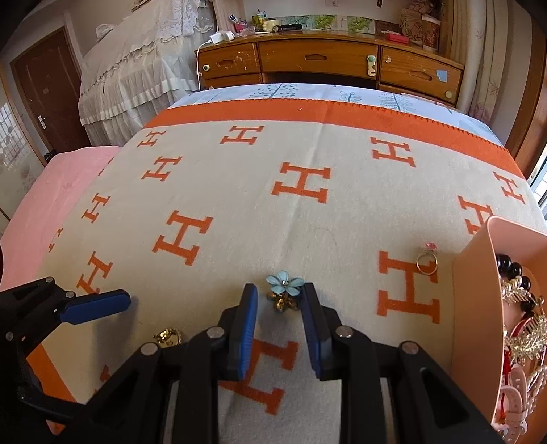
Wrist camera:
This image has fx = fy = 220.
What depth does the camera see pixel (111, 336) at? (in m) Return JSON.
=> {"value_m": 0.120}
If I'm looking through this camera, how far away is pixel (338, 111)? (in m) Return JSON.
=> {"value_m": 0.264}
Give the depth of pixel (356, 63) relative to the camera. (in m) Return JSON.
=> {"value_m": 0.638}
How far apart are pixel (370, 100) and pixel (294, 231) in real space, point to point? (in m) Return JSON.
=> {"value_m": 0.282}
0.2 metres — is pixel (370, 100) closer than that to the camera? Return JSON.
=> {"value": false}
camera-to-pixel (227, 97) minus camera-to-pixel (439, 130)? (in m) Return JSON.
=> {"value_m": 0.133}
